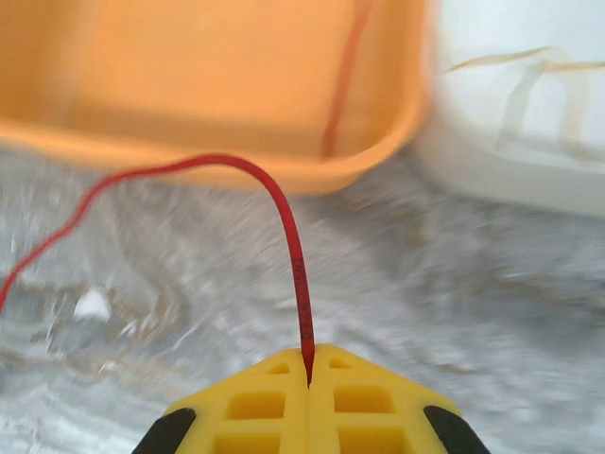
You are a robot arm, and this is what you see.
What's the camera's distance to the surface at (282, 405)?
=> 2.7 in
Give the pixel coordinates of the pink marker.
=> pink marker not visible
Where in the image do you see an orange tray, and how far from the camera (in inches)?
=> (190, 85), 9.9 in
